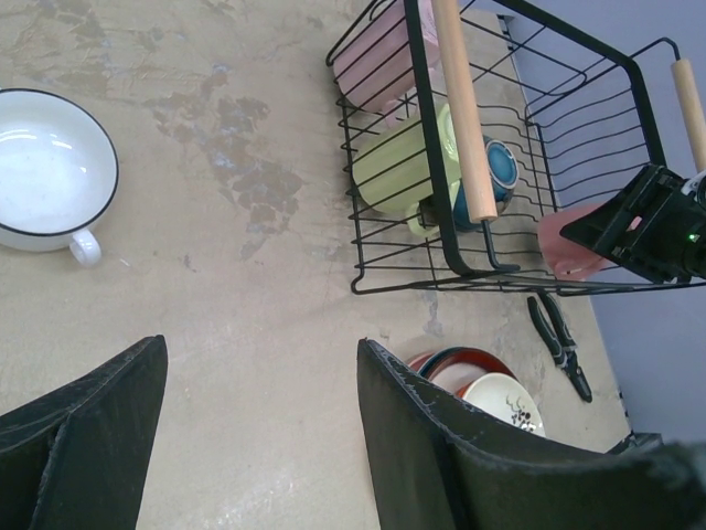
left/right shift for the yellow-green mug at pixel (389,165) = Right: 4 inches
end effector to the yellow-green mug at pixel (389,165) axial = 12 inches
